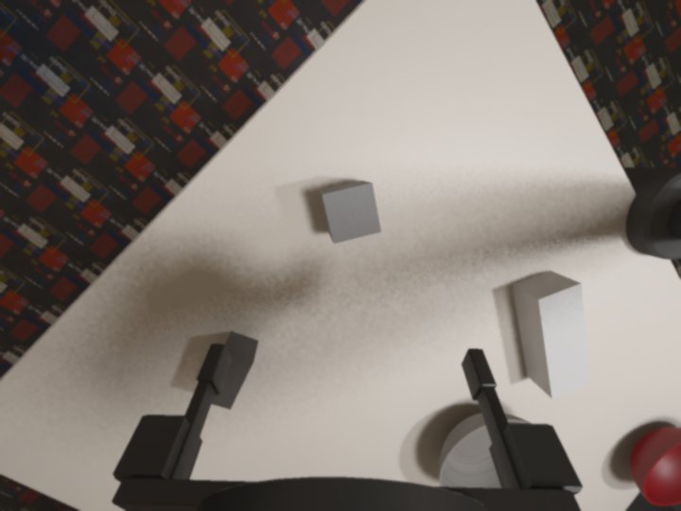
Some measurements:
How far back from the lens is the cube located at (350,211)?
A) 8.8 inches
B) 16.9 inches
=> A) 8.8 inches
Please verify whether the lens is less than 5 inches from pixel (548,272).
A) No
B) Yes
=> A) No
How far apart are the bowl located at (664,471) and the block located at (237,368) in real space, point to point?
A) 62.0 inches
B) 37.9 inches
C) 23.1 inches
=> C) 23.1 inches
